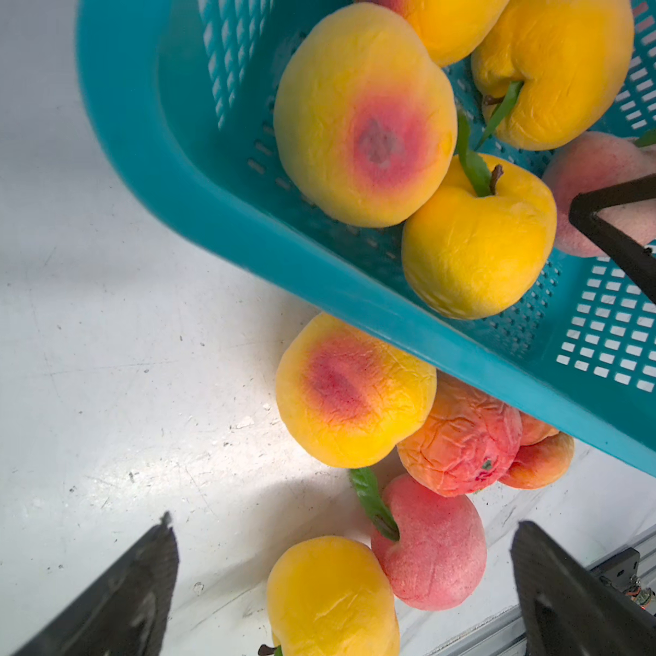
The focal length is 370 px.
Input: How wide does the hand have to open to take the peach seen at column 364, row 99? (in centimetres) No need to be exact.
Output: 7
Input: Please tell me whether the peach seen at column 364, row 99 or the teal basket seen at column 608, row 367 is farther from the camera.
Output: teal basket
